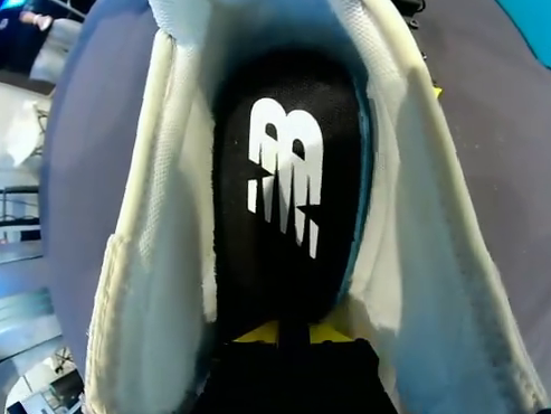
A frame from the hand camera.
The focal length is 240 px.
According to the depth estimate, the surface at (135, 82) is 6.5in from the camera.
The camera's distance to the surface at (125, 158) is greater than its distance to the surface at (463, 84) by 2.4in.
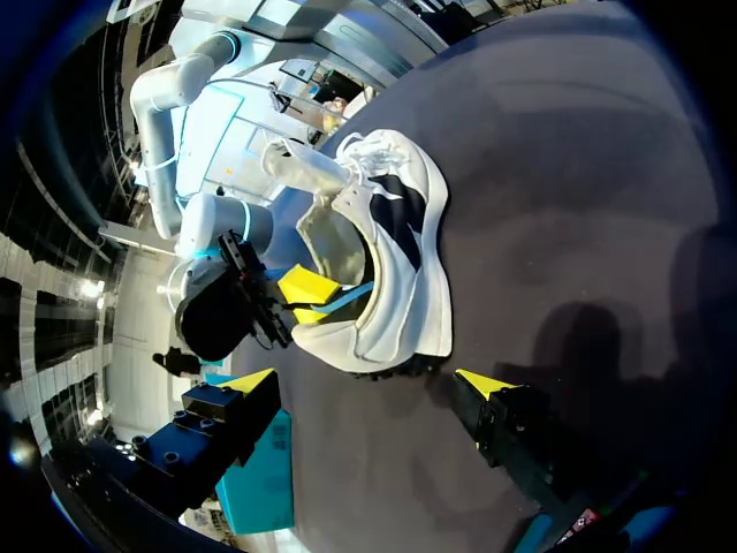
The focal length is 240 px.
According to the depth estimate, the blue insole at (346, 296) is 6.7in from the camera.
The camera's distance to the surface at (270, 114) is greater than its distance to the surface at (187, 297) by 91.3in.
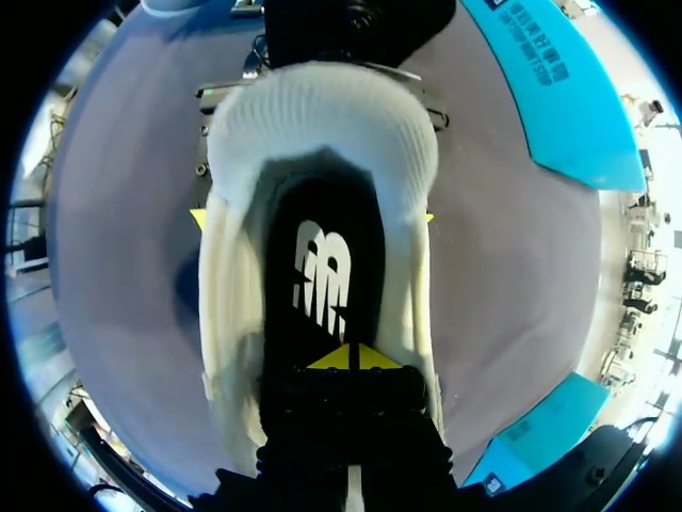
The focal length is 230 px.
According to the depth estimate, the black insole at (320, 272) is 4.1in from the camera.
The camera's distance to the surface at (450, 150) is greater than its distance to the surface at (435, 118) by 2.2in.
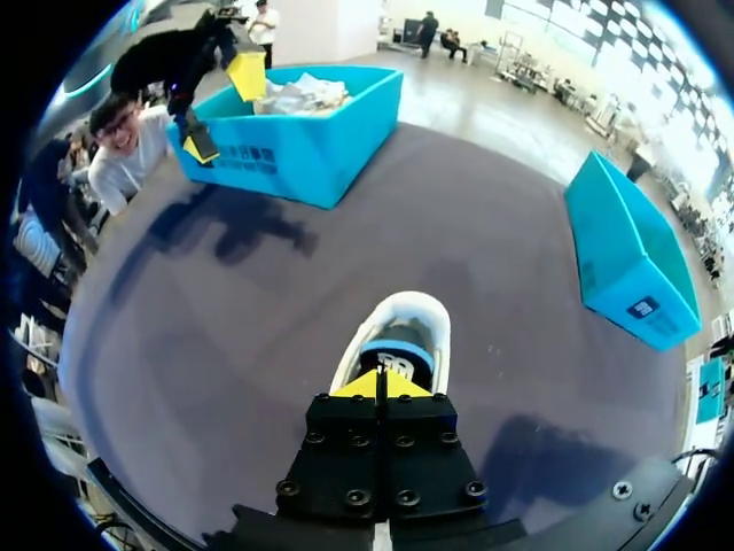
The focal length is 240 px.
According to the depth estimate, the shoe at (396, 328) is 5.7in from the camera.
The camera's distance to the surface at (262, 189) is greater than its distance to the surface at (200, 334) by 3.9in.
